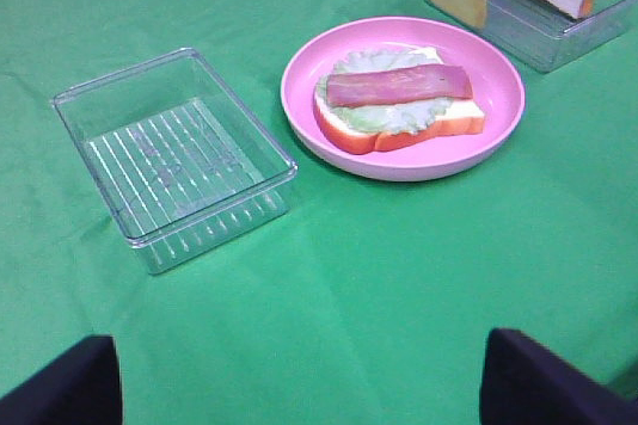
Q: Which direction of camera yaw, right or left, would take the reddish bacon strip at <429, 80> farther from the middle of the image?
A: left
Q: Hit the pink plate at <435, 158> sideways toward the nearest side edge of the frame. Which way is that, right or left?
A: right
